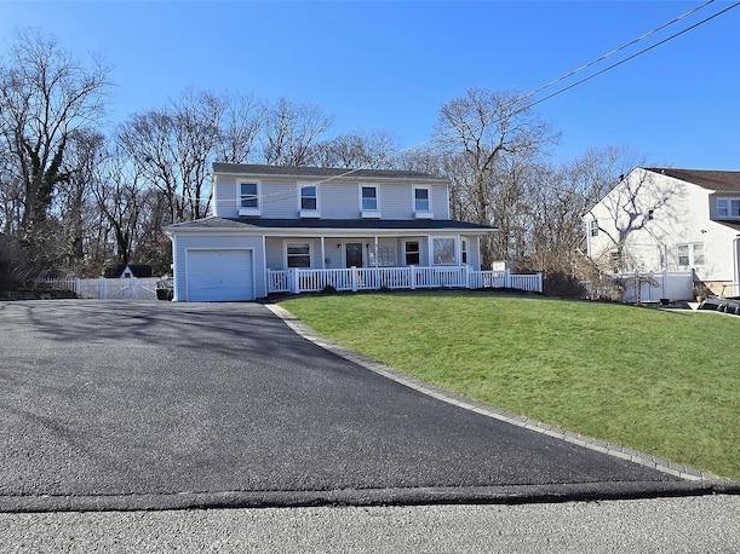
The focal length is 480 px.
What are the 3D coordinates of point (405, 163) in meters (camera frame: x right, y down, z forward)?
(2.74, -8.83, 37.53)

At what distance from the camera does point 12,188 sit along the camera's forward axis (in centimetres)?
3146

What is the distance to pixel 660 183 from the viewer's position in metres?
30.1

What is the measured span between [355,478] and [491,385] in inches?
136

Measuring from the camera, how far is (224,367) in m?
6.91

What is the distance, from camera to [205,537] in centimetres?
299

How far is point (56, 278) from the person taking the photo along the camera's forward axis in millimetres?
25493

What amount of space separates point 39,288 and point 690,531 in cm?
2636

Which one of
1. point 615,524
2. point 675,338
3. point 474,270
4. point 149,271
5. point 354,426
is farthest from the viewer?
point 149,271

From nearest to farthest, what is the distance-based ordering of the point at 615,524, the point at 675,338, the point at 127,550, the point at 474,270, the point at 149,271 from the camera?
the point at 127,550 → the point at 615,524 → the point at 675,338 → the point at 474,270 → the point at 149,271

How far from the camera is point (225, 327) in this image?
33.2ft

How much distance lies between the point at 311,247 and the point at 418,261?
5.09m

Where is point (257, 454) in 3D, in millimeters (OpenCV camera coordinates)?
(-993, 1563, 4230)

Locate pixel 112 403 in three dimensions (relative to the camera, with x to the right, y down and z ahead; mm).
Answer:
(-2823, 1384, 5237)

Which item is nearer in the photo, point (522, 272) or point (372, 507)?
point (372, 507)

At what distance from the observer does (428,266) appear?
21180mm

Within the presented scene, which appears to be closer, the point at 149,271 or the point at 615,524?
the point at 615,524

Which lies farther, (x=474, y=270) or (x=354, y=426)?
(x=474, y=270)

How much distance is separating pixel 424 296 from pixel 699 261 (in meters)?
20.1

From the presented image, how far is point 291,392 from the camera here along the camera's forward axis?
597 cm

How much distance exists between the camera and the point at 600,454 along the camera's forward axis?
4.71 m

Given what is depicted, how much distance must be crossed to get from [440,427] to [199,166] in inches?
1580

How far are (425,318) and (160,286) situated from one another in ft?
59.6
